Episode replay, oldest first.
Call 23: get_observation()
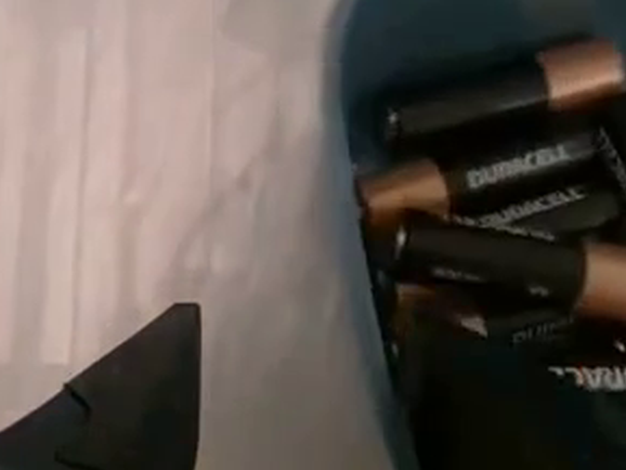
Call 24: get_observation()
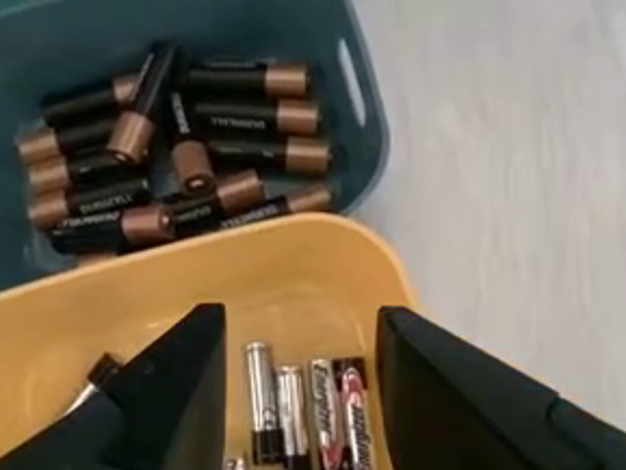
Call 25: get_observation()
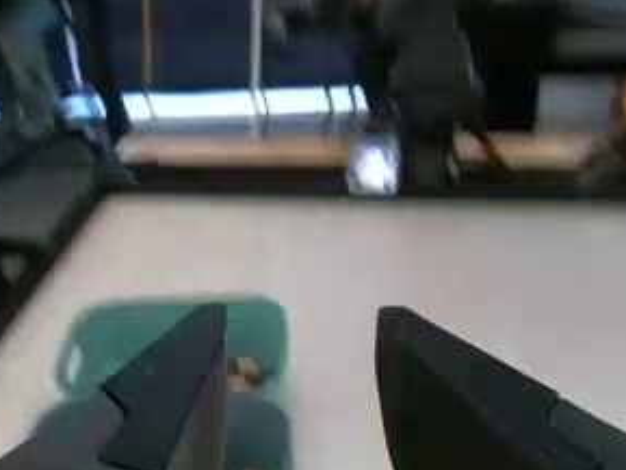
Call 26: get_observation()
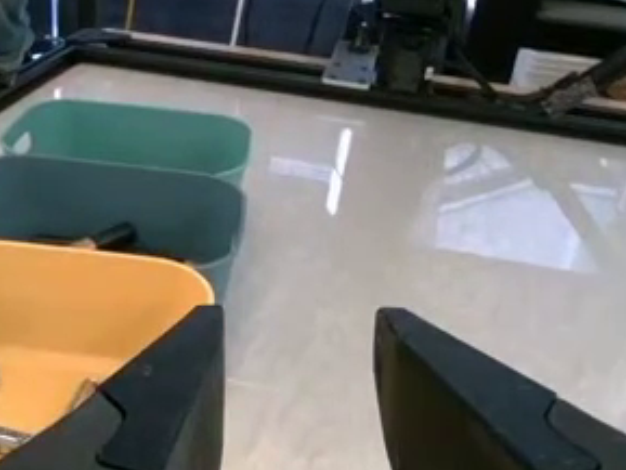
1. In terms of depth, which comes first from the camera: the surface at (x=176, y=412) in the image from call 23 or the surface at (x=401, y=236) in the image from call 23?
the surface at (x=176, y=412) in the image from call 23
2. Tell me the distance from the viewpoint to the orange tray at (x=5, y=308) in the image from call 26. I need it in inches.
12.6 inches
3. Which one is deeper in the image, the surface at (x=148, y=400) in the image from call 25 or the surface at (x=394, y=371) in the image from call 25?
the surface at (x=394, y=371) in the image from call 25
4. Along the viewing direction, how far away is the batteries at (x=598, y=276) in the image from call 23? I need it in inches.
5.0 inches
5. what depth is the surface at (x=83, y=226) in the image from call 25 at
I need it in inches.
29.2 inches
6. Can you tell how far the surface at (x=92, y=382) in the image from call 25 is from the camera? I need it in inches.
19.2 inches
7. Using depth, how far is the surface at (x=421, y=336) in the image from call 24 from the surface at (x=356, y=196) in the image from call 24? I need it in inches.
5.5 inches
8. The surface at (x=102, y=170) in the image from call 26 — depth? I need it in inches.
15.7 inches
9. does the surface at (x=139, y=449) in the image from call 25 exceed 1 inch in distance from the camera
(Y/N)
Y
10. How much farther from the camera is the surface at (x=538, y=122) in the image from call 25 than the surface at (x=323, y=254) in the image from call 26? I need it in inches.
25.7 inches
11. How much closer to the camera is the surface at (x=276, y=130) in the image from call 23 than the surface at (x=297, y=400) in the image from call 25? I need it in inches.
14.2 inches
